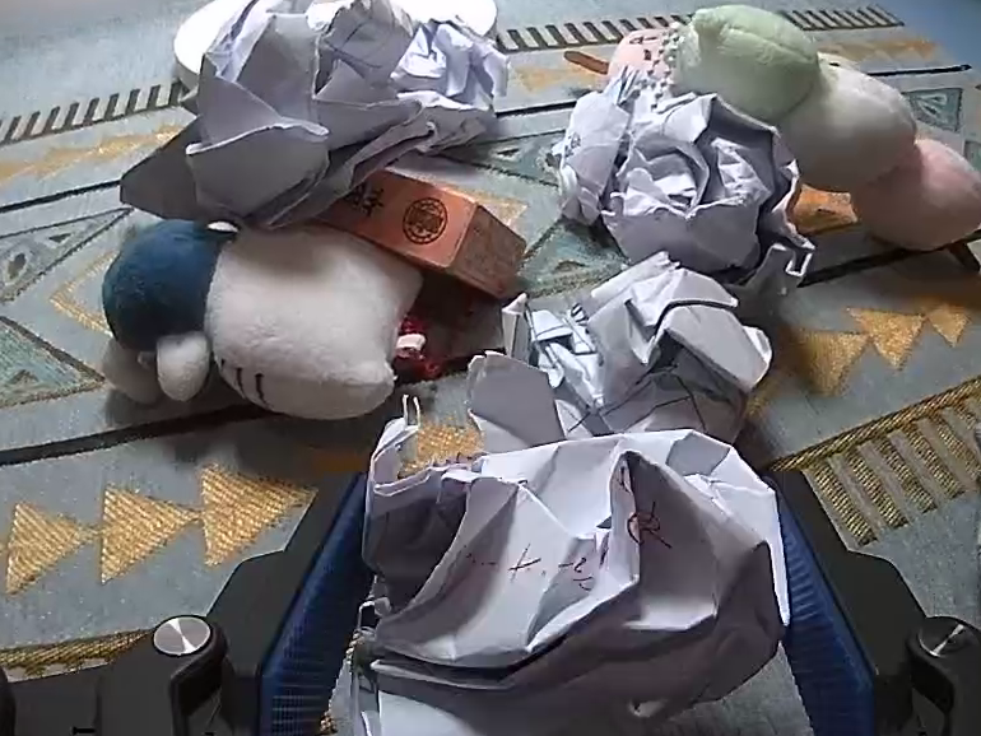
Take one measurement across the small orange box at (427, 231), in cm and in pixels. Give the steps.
True size ≈ 2.0 cm
Endpoints: (414, 262), (446, 187)
Apparent size = √((446 − 414)² + (262 − 187)²) = 82 px
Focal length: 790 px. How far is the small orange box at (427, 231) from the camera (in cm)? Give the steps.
Depth = focal length × true size ÷ apparent size = 790 × 2.0 ÷ 82 = 19.3 cm
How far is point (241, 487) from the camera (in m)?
0.170
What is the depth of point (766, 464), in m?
0.185
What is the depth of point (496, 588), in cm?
9.4
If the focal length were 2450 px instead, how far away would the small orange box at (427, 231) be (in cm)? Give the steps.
Depth = focal length × true size ÷ apparent size = 2450 × 2.0 ÷ 82 = 59.8 cm
